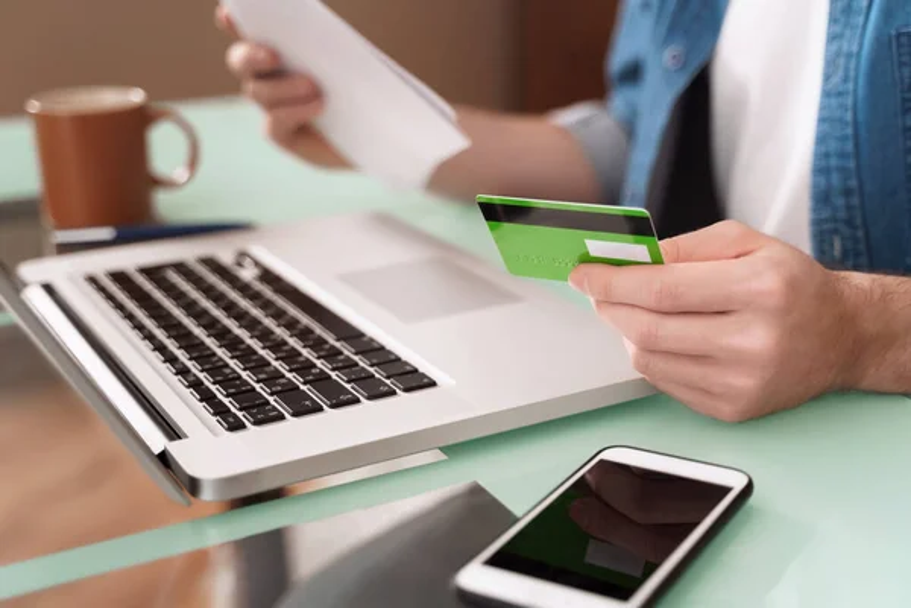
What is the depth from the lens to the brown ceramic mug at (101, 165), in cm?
92.2
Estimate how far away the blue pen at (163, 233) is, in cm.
88.6
